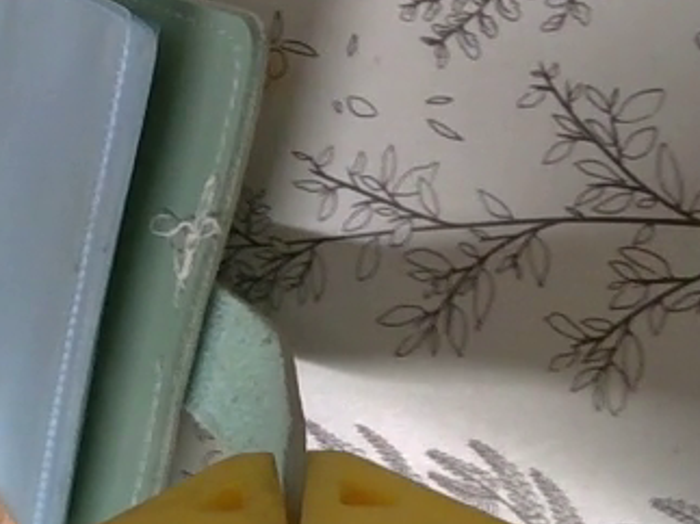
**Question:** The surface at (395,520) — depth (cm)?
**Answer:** 7.8

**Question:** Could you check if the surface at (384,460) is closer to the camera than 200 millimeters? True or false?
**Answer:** True

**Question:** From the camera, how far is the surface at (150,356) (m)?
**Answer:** 0.140

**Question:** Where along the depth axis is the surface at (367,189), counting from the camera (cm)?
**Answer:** 13.3

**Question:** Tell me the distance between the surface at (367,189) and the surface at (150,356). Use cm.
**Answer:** 4.5

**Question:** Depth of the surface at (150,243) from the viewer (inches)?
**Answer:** 5.5

